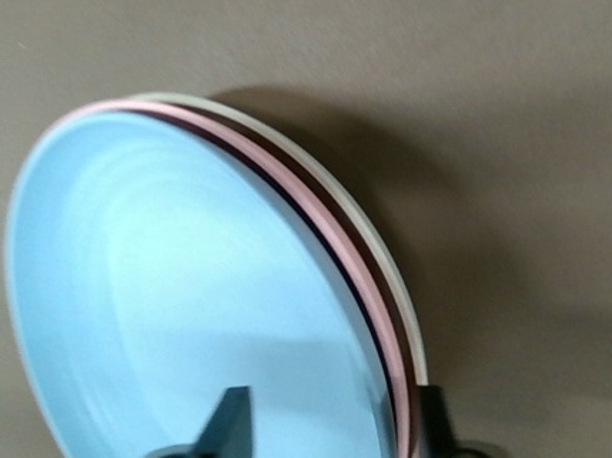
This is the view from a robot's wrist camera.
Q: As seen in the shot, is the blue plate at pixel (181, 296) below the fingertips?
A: Nope
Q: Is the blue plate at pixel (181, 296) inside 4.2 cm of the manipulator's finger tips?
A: Nope
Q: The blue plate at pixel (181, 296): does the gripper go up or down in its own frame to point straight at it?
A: Up
